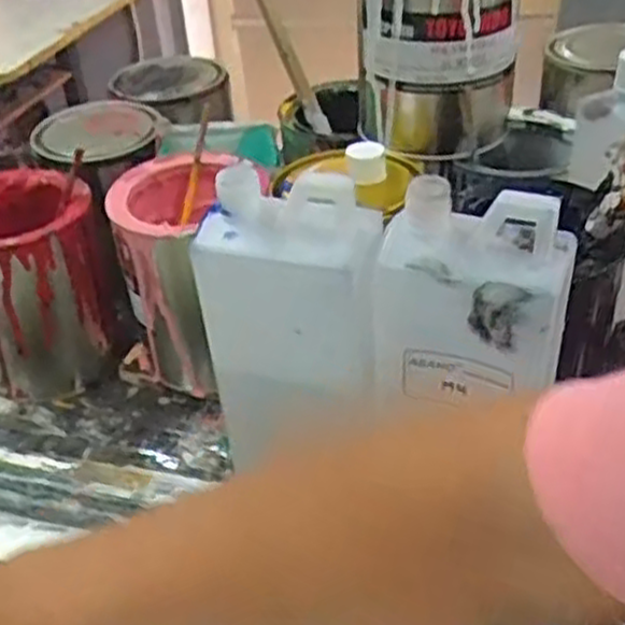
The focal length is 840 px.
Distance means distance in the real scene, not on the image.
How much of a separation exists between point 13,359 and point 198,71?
30.4 cm

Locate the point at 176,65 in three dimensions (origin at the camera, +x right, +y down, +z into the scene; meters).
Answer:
(-0.123, -0.224, 0.762)

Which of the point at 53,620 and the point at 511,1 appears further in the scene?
the point at 511,1

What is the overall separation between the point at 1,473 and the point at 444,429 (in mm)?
330

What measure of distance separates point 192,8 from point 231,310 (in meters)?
1.826

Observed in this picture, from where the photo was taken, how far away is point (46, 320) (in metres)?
0.608

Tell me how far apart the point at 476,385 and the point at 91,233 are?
0.990 feet

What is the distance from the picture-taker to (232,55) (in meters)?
2.220

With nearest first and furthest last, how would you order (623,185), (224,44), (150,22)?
(623,185) → (150,22) → (224,44)

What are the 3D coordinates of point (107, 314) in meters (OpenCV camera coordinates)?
(-0.158, 0.002, 0.646)

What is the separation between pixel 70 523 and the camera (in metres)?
0.521

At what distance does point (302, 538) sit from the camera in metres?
0.321

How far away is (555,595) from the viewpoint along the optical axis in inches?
11.63

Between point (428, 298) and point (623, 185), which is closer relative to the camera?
point (428, 298)

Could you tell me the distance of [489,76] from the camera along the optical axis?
54.6cm

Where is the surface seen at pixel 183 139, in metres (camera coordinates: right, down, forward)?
(-0.103, -0.137, 0.668)

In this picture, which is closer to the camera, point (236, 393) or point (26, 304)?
point (236, 393)

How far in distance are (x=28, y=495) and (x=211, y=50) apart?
1859mm

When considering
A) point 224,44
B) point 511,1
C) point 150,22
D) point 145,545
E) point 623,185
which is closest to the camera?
point 145,545

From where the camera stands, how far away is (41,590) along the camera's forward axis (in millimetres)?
356

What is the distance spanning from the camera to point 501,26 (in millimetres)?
531

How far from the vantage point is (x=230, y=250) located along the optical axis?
44.4 centimetres

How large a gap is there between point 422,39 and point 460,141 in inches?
3.00
